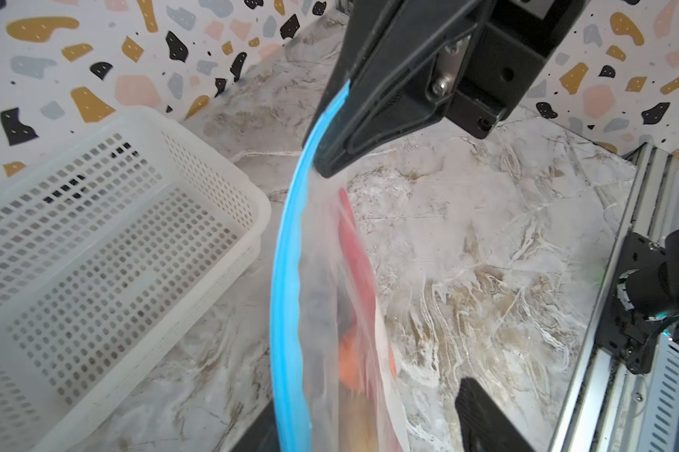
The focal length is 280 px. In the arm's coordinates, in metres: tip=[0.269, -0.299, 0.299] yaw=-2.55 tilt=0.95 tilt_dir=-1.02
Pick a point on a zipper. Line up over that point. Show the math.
Zipper: pixel (287, 279)
Spot straight below the gripper: (360, 398)
Offset right in the picture ≈ -0.028 m
Offset up in the picture ≈ 0.030 m
Picture right, in the arm's axes = (cos(yaw), sin(yaw)) = (cos(-2.55), sin(-2.55)) = (-0.830, -0.558)
Picture up, in the arm's axes = (-sin(yaw), cos(yaw)) = (0.558, -0.830)
Move = offset right × picture right + offset up × picture up = -0.028 × (-0.830, -0.558) + 0.030 × (0.558, -0.830) = (0.040, -0.009) m
Target = tip + move = (0.269, -0.299) + (0.040, -0.009) = (0.309, -0.308) m
Distance to move = √(0.040² + (-0.009)²) = 0.041 m
Lined up before moving (within 0.02 m)? 0.041 ≥ 0.02, so no
